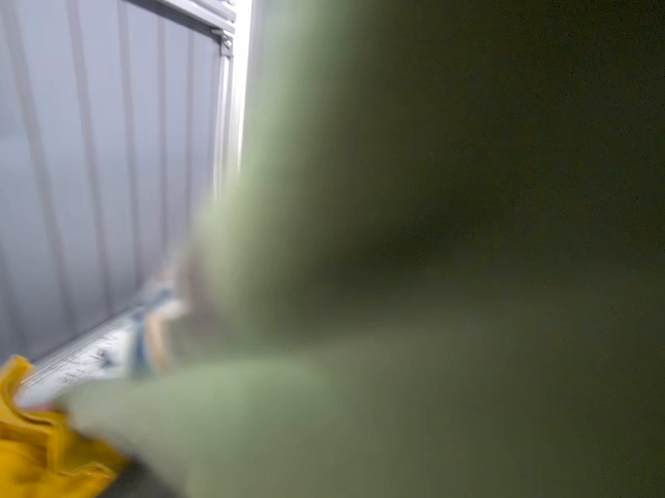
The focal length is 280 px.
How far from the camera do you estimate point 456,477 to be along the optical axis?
0.049 meters

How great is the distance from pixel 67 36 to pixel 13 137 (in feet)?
0.389

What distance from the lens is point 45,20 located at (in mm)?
261

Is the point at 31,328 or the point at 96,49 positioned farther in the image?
the point at 31,328

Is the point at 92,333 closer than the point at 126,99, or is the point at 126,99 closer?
the point at 126,99

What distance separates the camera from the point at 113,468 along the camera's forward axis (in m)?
0.161

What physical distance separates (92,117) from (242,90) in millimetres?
252

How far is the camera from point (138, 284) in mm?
493

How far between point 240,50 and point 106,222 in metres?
0.350

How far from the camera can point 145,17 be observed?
1.145 feet

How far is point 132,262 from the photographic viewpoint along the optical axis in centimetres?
46.6

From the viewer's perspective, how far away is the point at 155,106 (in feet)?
1.329

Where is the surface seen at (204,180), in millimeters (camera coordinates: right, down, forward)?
(-270, -135, 564)

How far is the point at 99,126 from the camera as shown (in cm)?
34.3

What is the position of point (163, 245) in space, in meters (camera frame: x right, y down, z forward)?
(-0.333, -0.006, 0.521)

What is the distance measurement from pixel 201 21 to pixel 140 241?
0.355 m

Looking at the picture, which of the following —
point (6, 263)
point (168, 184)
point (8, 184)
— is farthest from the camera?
point (168, 184)
